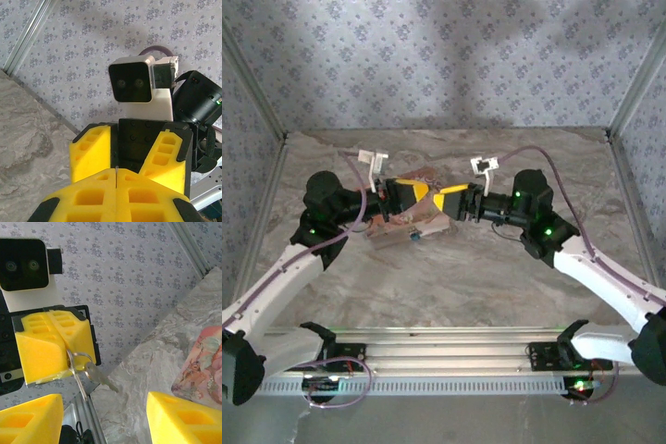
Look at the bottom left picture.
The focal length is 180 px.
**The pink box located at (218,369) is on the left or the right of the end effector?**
right

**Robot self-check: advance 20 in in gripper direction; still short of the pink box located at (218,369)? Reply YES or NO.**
NO

